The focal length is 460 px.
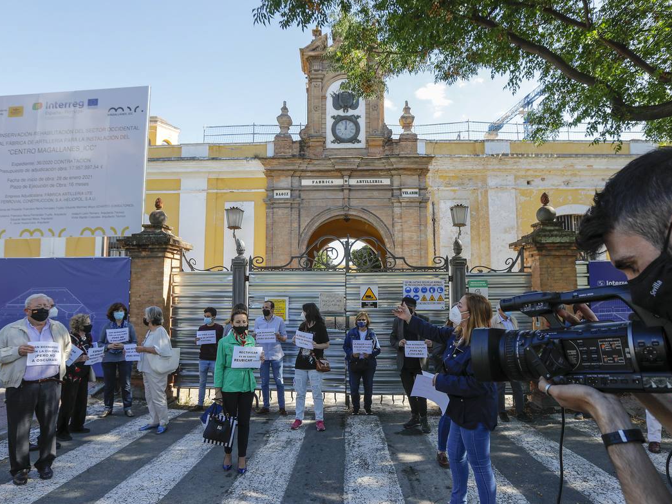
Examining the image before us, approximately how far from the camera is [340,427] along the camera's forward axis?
7484 mm

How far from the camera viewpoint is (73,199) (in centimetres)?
1057

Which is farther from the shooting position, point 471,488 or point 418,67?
point 418,67

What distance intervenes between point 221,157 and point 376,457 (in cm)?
1673

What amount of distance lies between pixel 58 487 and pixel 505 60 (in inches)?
370

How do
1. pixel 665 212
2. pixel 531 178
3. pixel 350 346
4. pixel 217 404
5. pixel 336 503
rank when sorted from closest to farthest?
pixel 665 212 → pixel 336 503 → pixel 217 404 → pixel 350 346 → pixel 531 178

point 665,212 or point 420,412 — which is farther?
point 420,412

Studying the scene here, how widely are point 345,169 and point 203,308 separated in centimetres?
1054

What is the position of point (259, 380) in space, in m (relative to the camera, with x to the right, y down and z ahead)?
(-1.63, 2.72, 9.62)

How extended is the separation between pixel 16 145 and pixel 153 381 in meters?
7.56

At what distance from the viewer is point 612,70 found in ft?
24.8

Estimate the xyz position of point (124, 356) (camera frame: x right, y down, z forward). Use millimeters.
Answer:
(-3779, 1866, 8150)

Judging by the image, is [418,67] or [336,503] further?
[418,67]

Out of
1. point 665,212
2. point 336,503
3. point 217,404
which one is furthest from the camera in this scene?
point 217,404

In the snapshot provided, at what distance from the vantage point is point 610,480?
192 inches

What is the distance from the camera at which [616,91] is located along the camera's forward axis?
293 inches

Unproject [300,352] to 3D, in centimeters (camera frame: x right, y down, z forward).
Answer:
(-61, 175, 794)

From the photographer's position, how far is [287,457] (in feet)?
19.1

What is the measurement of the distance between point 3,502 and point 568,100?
10696 mm

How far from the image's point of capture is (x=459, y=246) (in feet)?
32.3

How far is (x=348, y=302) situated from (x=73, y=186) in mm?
6906

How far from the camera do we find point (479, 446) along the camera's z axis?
3.81 m

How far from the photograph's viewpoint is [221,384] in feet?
18.2
